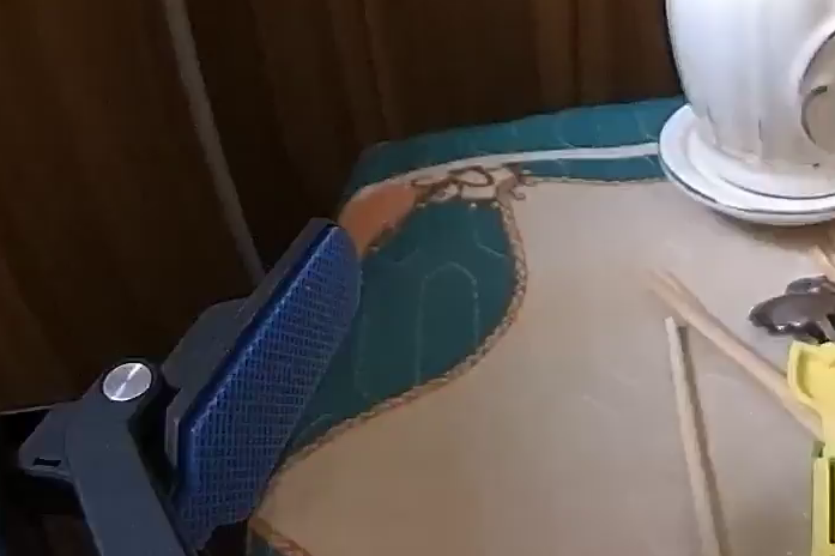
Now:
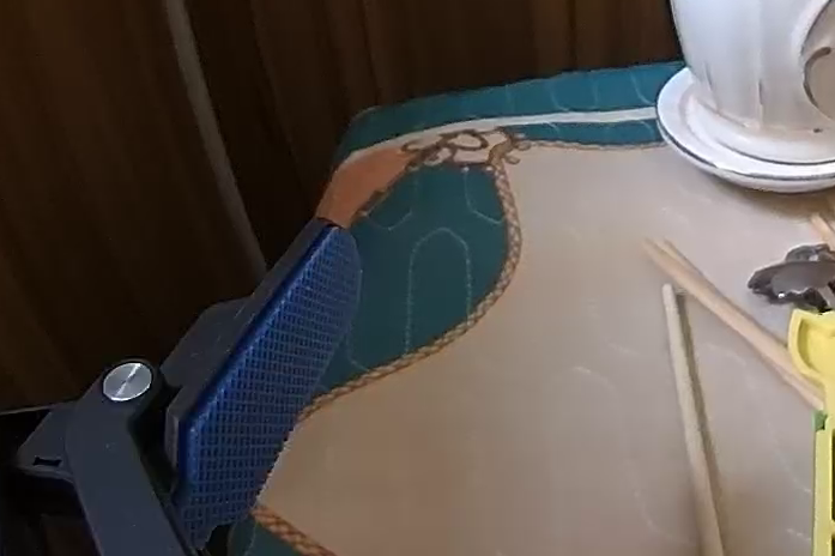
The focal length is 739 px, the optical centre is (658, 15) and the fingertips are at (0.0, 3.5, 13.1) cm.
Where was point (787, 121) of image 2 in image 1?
[786, 157]
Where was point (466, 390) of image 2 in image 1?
[474, 419]
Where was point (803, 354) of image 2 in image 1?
[802, 383]
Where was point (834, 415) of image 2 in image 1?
[831, 442]
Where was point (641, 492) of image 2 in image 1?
[644, 518]
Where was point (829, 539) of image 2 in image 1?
out of view
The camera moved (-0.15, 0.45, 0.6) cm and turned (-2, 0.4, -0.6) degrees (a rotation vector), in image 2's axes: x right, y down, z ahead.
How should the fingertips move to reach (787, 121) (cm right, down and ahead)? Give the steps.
In image 1: (786, 157)
Lens distortion: small
With the camera's turn undone = (786, 157) rotated by (2, -0.4, 0.6) degrees = (779, 132)
Disparity in y = 132 − 121 = 11 px
Pixels from centre = 132 − 15 = 117 px
Depth = (focal length × move down − pixels from centre × move ahead) / disparity = (739 × 0.45 − 117 × 0.6) / 11 = (332.55 − 70.2) / 11 = 262.35 / 11 = 23.9 cm
Right of the camera = (x − centre x) × depth / focal length = (787 − 658) × 23.9 / 739 = 4.2 cm
Down from the camera = (y − centre y) × depth / focal length = (121 − 15) × 23.9 / 739 = 3.4 cm
From the fingertips = (right, down, depth) − fingertips = (4.2, 3.4, 23.9) − (0.0, 3.5, 13.1) = (4.2, -0.1, 10.8) cm
Between the fingers? no
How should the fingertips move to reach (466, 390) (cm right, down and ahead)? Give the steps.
In image 1: (474, 419)
Lens distortion: too large to triangulate
Estimated depth ≈ 17.9 cm
Right of the camera ≈ -5.3 cm
Down from the camera ≈ 10.2 cm
From the fingertips = (right, down, depth) − fingertips = (-5.3, 10.2, 17.9) − (0.0, 3.5, 13.1) = (-5.3, 6.7, 4.8) cm
Between the fingers? no
